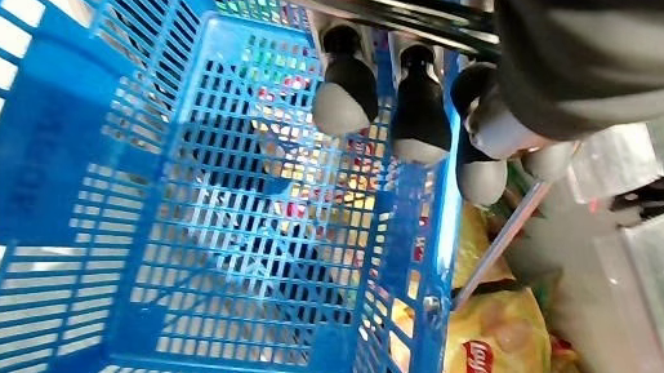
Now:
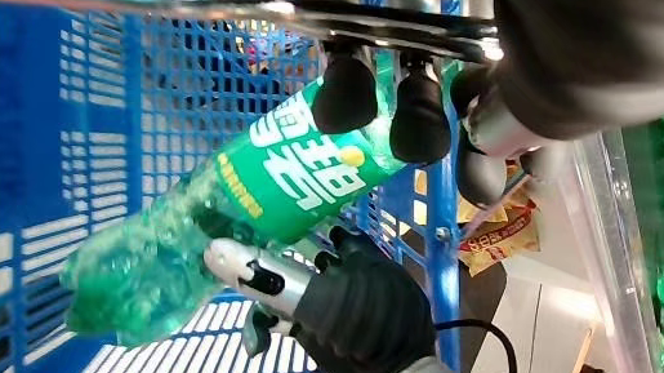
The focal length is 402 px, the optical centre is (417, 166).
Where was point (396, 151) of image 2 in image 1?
moved
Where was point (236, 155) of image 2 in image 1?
moved
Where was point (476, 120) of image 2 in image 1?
on the gripper
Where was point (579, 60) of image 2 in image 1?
on the gripper
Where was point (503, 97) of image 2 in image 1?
on the gripper
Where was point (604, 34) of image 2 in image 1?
on the gripper
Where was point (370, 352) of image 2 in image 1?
out of view
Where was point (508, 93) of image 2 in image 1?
on the gripper
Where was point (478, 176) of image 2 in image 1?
on the gripper
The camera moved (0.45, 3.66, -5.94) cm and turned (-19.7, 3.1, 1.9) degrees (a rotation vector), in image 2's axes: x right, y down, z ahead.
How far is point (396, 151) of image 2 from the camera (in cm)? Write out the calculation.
In image 1: it moved, so can't triangulate
Depth ≈ 13.1 cm
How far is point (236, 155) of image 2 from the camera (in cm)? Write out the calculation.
In image 1: it moved, so can't triangulate
Depth ≈ 21.2 cm
